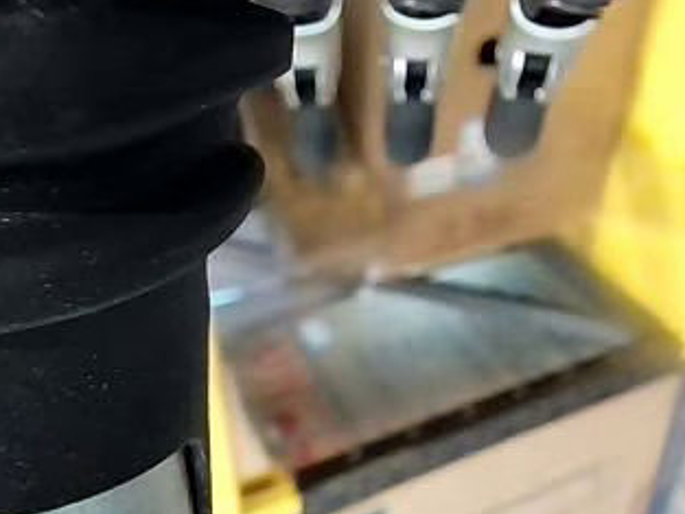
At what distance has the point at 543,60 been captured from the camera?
157 mm

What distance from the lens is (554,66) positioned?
161 millimetres

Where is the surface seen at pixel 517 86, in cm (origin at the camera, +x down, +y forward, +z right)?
(-4.3, 16.7, 4.4)

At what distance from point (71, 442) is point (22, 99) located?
0.043m

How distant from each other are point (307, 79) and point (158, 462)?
0.099 m

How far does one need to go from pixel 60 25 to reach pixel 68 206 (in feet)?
0.055

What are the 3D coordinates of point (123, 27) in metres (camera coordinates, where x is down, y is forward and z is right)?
(-0.019, 0.055, -0.018)

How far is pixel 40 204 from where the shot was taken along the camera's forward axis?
0.195 feet

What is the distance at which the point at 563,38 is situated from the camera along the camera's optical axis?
0.493 ft

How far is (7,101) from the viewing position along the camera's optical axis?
0.167ft

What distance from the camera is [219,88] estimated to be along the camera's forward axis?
2.47 inches

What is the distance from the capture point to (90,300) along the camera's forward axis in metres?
0.064

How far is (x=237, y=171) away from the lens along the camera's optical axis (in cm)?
7.4

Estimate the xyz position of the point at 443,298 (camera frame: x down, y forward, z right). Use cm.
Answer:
(4.6, 73.3, 11.1)

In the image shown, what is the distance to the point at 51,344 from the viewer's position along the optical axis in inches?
2.75
